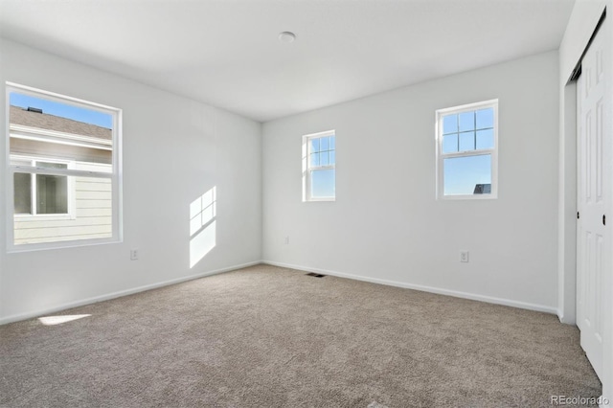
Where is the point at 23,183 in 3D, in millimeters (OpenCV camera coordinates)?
(-2729, -199, 2742)

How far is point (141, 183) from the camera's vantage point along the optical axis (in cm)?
355

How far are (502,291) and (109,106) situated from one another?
15.8 feet

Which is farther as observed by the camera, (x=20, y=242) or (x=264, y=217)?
(x=264, y=217)

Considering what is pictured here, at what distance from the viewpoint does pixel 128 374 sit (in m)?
1.79

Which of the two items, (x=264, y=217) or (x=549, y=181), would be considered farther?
(x=264, y=217)

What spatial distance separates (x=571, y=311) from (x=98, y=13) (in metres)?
4.69

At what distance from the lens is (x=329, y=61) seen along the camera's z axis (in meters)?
3.02

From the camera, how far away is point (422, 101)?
3543 millimetres

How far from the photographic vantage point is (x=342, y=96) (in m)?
4.00

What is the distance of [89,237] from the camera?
3195 mm

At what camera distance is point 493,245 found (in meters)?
3.07

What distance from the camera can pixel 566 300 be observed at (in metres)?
2.51

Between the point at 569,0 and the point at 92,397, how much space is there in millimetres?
4093

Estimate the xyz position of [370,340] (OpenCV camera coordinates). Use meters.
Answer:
(0.50, 1.06, 2.21)

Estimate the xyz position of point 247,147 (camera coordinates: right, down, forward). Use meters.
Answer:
(-1.04, -0.99, 5.02)

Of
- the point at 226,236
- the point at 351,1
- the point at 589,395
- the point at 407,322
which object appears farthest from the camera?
the point at 226,236

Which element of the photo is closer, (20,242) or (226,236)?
(20,242)

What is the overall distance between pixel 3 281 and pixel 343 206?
3.75m

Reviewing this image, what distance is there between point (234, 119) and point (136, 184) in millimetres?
1959

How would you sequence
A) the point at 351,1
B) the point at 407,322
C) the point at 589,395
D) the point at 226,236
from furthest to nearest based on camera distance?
1. the point at 226,236
2. the point at 407,322
3. the point at 351,1
4. the point at 589,395

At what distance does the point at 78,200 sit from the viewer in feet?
10.2

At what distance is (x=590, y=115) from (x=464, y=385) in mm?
2031
